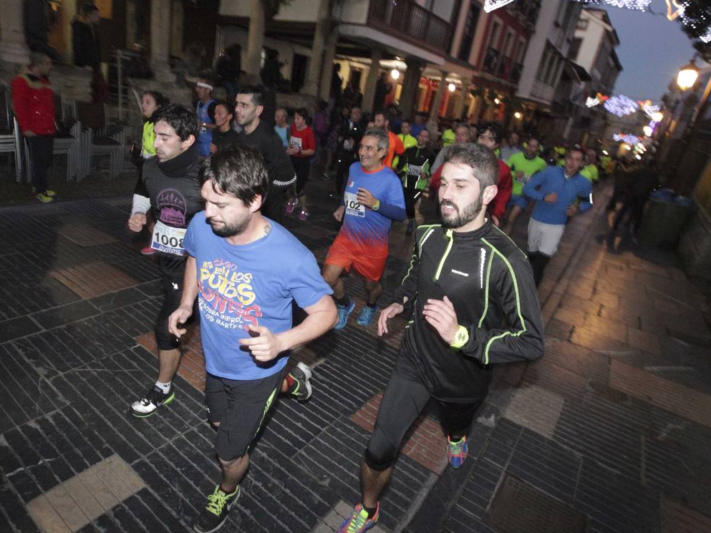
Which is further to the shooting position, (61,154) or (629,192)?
(629,192)

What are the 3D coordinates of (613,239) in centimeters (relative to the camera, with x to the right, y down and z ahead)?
(761, -80, 1411)

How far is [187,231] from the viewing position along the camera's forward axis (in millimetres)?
2477

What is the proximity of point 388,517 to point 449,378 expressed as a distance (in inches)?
44.3

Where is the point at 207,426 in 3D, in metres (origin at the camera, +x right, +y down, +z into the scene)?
(-1.16, 1.24, 3.37)

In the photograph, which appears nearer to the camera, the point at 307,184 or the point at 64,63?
the point at 64,63

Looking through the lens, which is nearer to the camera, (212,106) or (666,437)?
(666,437)

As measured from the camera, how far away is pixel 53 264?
16.8ft

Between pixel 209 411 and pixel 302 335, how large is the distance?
40.2 inches

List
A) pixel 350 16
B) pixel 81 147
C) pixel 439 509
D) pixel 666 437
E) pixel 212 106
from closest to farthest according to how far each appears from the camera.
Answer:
1. pixel 439 509
2. pixel 666 437
3. pixel 212 106
4. pixel 81 147
5. pixel 350 16

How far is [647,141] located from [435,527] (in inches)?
2360

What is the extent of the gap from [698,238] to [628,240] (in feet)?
9.13

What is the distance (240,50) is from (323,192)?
15.6 feet

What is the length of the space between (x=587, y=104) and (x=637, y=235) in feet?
142

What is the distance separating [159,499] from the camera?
2.72 meters

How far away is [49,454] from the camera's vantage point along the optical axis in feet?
9.25

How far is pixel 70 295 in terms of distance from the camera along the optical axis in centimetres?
458

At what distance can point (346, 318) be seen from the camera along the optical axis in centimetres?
526

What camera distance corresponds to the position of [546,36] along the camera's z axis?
32.9 m

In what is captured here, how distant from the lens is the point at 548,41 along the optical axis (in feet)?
110

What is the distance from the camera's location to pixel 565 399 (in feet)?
16.2

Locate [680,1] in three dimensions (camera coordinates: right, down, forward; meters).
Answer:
(7.05, -5.80, 10.53)

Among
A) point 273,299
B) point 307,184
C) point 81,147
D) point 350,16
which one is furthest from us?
point 350,16
